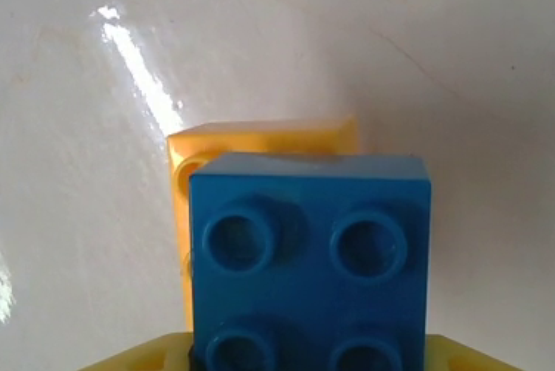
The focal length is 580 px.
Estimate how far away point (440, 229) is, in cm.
15.2
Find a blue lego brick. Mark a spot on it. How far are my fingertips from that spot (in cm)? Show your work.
Where the fingertips would meet: at (306, 365), depth ≈ 9.4 cm
Blue lego brick: at (312, 246), depth ≈ 7.2 cm
Ahead = object depth − fingertip depth = 7.2 − 9.4 = -2.2 cm
Right of the fingertips ≈ 0.0 cm
Down from the fingertips ≈ -2.3 cm
Total distance = √(ahead² + right² + down²) = √((-2.2)² + 0.0² + (-2.3)²) = 3.2 cm
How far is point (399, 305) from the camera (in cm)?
7.2
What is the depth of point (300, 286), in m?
0.073
